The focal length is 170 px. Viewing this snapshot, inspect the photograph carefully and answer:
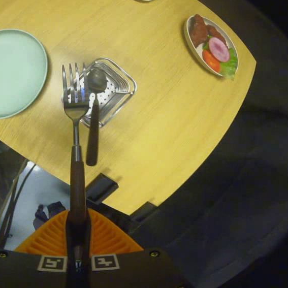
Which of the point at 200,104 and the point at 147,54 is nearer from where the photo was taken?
the point at 147,54

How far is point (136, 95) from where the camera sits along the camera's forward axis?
12.70 inches

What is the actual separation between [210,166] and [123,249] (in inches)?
17.36

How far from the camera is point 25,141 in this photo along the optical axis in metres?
0.276

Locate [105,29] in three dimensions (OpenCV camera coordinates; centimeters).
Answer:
(-4.8, -26.4, 25.7)

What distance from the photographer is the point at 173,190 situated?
446 mm

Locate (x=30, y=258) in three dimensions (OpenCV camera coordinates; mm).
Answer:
(-47, 66, 48)

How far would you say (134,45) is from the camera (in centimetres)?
28.7

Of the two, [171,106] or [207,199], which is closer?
[171,106]

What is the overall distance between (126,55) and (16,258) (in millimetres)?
364

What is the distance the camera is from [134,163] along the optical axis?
0.374m

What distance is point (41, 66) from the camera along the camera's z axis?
0.229 metres

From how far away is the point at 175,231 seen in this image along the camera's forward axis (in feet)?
1.739

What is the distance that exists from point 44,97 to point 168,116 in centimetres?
26.1

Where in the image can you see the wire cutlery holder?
(118,89)

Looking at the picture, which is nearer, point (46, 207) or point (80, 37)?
point (80, 37)

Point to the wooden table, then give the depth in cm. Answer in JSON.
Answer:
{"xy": [156, 129], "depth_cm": 36.2}

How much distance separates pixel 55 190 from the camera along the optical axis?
103.3 cm

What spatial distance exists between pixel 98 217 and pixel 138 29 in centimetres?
38.1

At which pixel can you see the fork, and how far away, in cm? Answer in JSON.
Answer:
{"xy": [74, 104], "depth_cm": 15.3}
